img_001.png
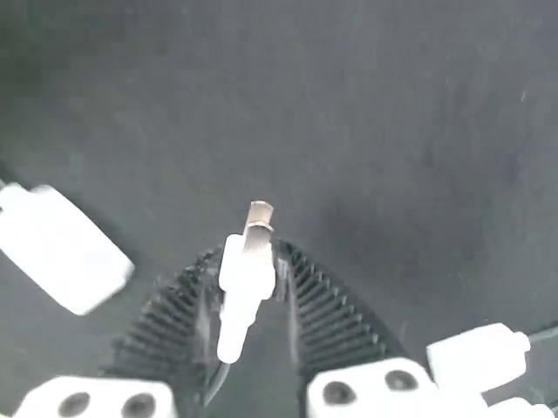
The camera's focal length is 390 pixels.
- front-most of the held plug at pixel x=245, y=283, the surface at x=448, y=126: the held plug at pixel x=245, y=283
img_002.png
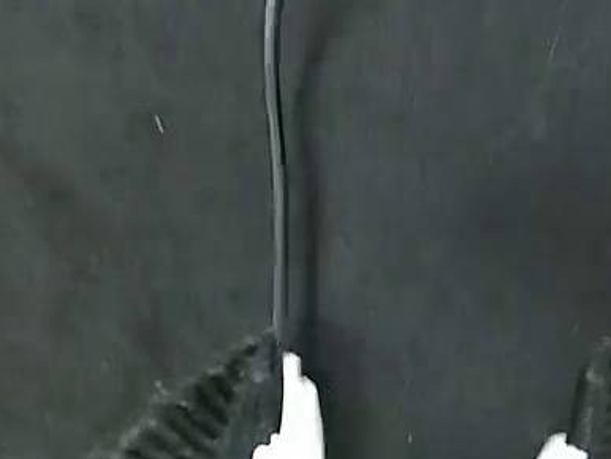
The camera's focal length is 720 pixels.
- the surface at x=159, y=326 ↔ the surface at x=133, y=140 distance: 1.9 inches
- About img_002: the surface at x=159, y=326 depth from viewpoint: 7.6 inches
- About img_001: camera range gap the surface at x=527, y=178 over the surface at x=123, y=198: 1.2 inches
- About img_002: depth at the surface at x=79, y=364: 7.5 inches
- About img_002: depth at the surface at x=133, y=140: 7.4 inches
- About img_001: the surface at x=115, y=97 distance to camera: 6.8 inches
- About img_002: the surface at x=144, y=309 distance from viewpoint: 7.5 inches
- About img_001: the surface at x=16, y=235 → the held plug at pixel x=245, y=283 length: 5.0 inches
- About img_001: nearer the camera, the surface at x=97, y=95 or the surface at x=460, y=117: the surface at x=97, y=95
